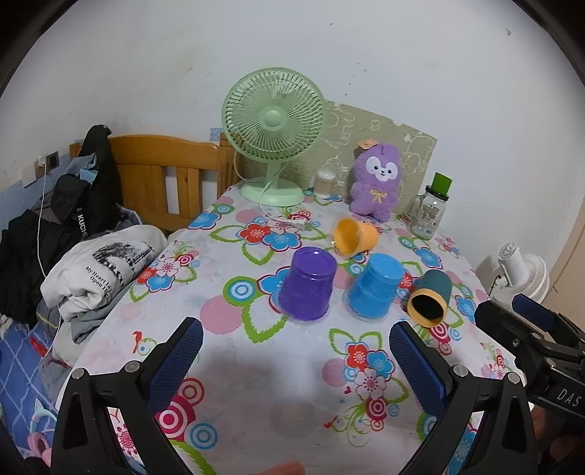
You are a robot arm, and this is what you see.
the purple cup at (305,291)_width	5.8 cm
the purple cup at (305,291) size along longest axis	9.4 cm
the blue plastic cup at (370,296) distance to camera	27.7 cm
spatial distance the blue plastic cup at (370,296) to the purple cup at (305,291)	9.0 cm
farther from lens, the orange cup at (354,236) or the wooden headboard at (141,157)	the wooden headboard
